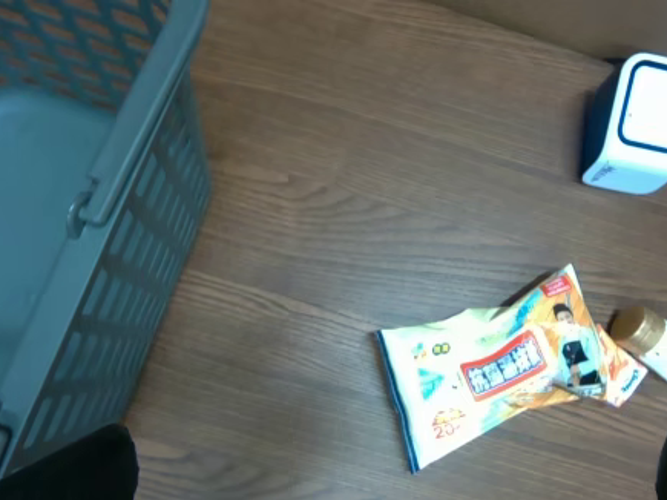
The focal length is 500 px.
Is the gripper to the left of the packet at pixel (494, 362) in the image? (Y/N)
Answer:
Y
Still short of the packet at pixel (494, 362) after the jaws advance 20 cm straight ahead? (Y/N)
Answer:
Y
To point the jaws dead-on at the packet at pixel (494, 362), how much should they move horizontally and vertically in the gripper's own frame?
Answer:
right: 10.0 cm / down: 20.7 cm
